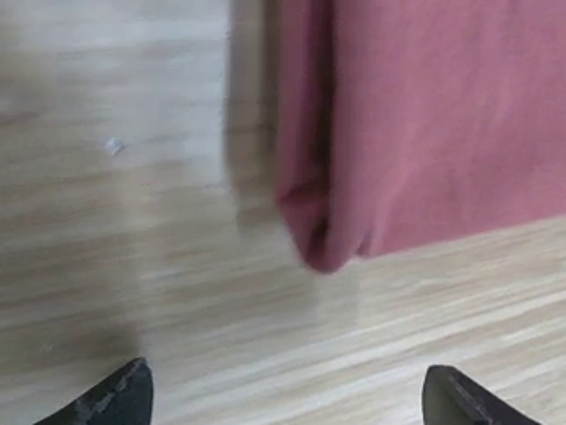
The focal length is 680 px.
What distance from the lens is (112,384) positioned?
125 millimetres

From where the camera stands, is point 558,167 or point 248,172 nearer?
point 248,172

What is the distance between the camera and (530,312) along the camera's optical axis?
8.19 inches

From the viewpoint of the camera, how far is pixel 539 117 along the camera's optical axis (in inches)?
6.81

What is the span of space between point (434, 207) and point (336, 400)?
0.059m

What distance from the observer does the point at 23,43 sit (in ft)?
0.389

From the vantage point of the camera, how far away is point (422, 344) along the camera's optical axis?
0.190 m

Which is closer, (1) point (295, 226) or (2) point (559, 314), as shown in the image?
(1) point (295, 226)

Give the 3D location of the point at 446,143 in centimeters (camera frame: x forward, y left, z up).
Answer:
(16.2, -3.9, 1.6)

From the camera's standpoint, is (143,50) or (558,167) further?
(558,167)

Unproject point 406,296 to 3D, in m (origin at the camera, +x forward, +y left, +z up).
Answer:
(0.180, -0.033, -0.023)

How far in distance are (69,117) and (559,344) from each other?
6.89 inches

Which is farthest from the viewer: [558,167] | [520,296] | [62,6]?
[520,296]

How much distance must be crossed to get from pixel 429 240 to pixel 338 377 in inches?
1.75

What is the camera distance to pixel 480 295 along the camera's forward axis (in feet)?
0.638

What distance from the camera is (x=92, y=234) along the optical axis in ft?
0.440

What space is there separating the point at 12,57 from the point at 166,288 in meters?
0.054

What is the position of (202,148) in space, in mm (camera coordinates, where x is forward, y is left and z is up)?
(140, 16, 12)

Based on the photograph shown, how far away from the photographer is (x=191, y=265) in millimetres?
147

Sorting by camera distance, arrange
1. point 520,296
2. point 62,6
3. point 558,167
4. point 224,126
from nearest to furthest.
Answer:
point 62,6 → point 224,126 → point 558,167 → point 520,296

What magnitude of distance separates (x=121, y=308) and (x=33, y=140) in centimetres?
3.9

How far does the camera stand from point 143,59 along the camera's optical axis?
129mm
